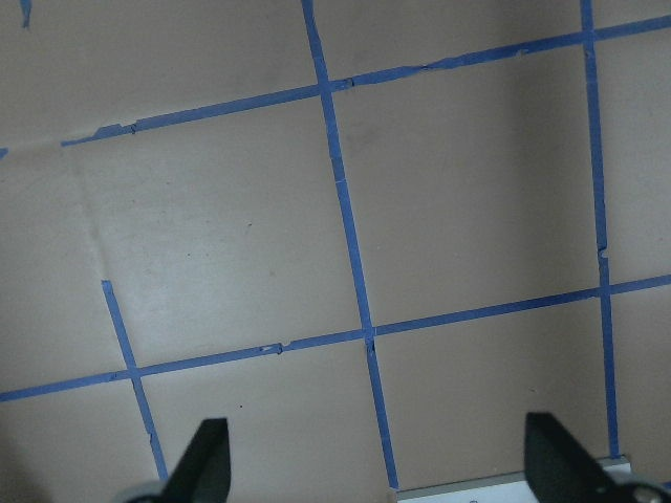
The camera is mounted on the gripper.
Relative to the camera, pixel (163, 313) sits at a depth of 19.3 inches.
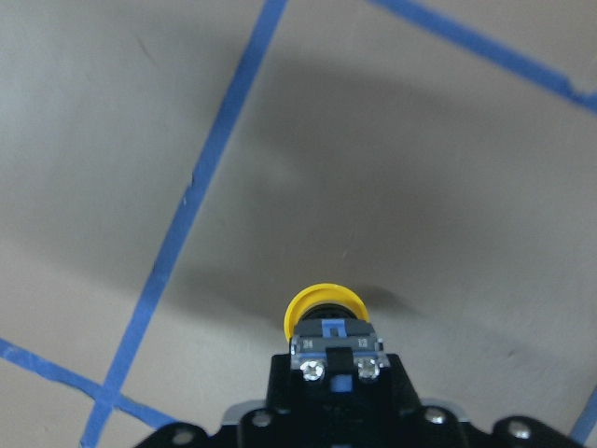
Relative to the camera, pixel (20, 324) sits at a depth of 9.0 inches.
